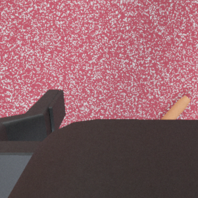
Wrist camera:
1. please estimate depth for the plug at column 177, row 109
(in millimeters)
Close to 187 mm.
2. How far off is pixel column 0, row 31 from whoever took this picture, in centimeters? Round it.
Maybe 20 cm.
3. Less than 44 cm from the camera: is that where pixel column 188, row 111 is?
yes
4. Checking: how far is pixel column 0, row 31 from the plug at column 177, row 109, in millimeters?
Estimated: 156 mm.
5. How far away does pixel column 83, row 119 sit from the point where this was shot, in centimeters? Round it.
The depth is 21 cm.
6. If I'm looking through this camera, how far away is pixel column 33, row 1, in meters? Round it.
Roughly 0.19 m.
